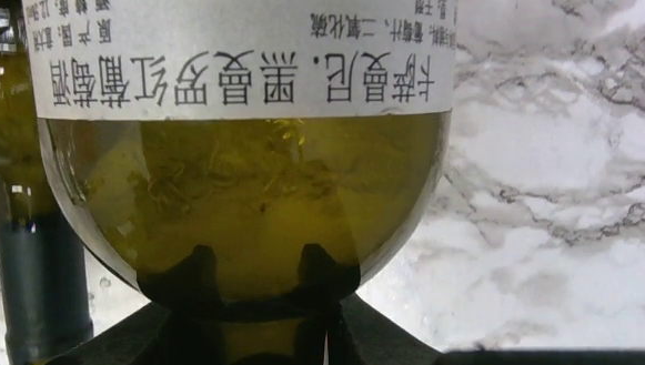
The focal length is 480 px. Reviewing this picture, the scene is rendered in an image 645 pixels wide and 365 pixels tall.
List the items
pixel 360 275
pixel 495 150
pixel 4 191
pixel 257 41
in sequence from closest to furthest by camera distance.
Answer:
pixel 257 41, pixel 360 275, pixel 4 191, pixel 495 150

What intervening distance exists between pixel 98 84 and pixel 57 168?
22 millimetres

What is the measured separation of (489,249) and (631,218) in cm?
7.6

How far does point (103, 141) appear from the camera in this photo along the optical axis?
0.258 feet

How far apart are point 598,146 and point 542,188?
0.034 meters

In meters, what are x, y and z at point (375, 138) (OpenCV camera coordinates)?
(0.009, -0.008, 0.086)

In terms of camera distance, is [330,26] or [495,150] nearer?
[330,26]

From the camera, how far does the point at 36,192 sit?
149mm

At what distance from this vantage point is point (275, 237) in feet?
0.272

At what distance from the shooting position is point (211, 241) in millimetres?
82

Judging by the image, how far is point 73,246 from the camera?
0.163 meters

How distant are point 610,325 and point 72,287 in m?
0.274

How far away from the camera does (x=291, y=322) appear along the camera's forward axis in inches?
4.04

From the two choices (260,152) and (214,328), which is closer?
(260,152)

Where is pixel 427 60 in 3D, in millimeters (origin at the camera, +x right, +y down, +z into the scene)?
(19, -22, 90)

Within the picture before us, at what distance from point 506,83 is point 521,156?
3.8 centimetres

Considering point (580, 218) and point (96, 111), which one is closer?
point (96, 111)

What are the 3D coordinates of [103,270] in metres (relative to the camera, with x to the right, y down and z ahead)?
(-0.116, 0.046, 0.244)

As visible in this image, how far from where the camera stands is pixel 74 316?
16.5cm

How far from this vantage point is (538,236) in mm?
262

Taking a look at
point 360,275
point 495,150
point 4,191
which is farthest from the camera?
point 495,150

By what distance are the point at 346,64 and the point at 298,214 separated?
26 mm

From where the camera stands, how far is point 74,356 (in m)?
0.073
